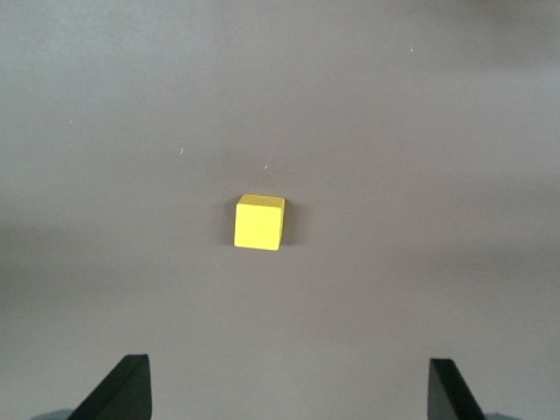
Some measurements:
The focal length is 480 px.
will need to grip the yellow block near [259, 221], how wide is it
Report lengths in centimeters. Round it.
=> 6
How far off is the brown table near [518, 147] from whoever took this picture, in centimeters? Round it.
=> 55
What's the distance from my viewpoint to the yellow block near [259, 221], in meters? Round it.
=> 0.52
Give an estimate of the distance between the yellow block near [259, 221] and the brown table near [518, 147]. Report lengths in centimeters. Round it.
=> 31
